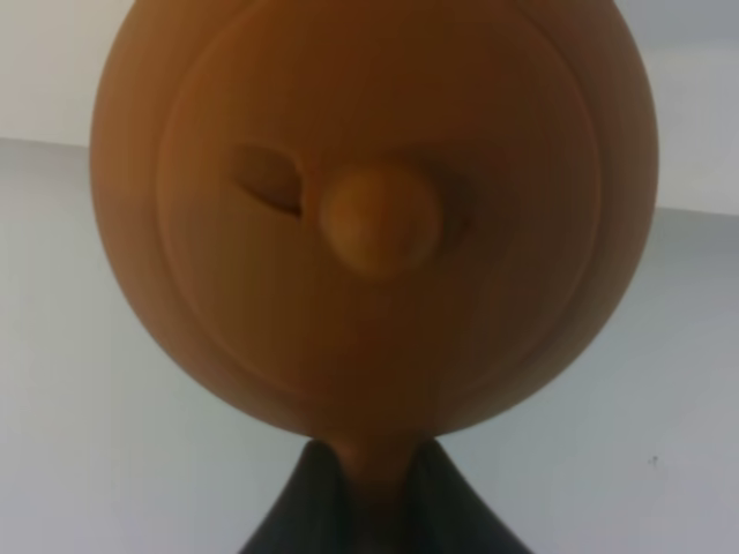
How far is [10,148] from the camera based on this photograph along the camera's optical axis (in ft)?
1.050

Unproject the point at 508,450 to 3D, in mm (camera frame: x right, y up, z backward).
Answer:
(59, -75, -313)

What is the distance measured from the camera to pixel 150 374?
316 millimetres

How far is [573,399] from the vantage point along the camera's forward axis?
304 mm

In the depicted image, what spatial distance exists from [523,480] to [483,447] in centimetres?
2.2

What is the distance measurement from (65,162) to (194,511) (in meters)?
0.168

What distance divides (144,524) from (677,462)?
0.772 ft

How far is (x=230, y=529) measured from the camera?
1.041 ft

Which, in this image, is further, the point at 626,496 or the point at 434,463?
the point at 626,496

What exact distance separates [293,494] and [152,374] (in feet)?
0.775

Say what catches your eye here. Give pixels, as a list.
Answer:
- teapot (377, 207)

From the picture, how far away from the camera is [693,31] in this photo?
225 mm

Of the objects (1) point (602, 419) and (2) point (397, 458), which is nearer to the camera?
(2) point (397, 458)

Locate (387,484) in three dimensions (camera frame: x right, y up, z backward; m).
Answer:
(0.002, -0.030, -0.103)

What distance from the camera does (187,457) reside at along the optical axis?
12.47 inches

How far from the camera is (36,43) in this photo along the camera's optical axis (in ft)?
0.903

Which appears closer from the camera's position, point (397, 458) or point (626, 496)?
point (397, 458)

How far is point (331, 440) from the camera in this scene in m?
0.105
